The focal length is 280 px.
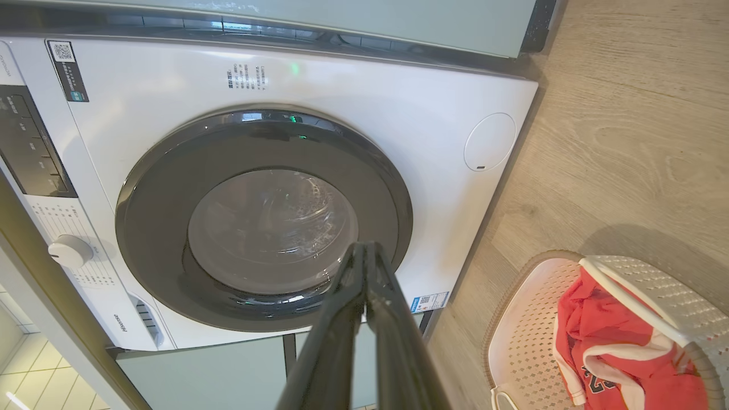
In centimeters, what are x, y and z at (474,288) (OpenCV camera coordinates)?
(29.2, 22.4, 73.0)

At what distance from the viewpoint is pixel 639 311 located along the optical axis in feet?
0.842

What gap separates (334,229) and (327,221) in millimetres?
24

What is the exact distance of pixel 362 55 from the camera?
1.367 ft

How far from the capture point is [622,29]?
0.390 m

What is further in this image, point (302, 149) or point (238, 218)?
point (238, 218)

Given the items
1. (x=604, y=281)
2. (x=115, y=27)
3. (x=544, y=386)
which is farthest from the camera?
(x=544, y=386)

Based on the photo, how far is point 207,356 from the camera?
2.226 feet

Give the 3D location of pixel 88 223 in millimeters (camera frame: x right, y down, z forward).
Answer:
(-450, 33, 448)

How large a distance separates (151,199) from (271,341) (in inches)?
18.27

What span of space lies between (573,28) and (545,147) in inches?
8.03

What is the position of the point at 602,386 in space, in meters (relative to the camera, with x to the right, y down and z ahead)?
(0.321, 0.245, 0.356)

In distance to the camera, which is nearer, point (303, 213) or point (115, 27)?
point (115, 27)

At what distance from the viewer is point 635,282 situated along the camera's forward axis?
291mm

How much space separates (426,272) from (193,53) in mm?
626

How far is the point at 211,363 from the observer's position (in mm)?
694

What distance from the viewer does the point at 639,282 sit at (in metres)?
0.295

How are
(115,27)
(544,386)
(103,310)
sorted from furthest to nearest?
1. (103,310)
2. (544,386)
3. (115,27)

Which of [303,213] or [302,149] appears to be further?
[303,213]

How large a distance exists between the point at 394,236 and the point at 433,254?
0.167 m

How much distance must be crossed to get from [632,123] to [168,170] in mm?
663

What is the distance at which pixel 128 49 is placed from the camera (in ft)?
1.107

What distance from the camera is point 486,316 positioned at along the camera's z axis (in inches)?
27.14
